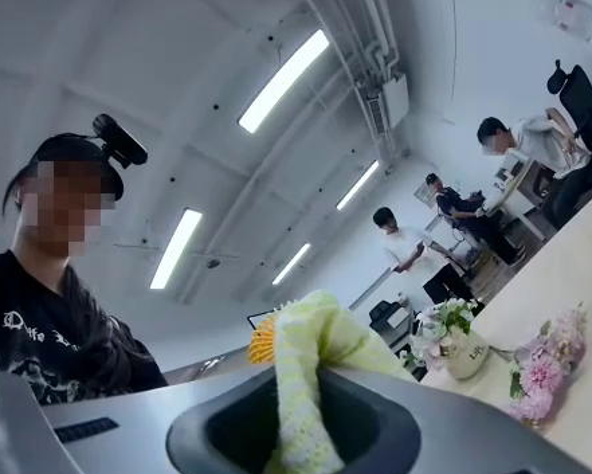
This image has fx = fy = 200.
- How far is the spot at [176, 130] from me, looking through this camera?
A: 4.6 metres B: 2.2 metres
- B
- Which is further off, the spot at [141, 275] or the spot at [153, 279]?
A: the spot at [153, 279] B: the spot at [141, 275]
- B
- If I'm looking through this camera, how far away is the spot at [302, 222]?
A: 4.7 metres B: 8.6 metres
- A
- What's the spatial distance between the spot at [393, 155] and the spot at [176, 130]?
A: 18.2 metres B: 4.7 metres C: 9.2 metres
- B
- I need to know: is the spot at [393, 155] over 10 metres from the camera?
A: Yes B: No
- B
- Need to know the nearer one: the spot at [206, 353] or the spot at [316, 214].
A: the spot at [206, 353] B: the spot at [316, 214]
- A
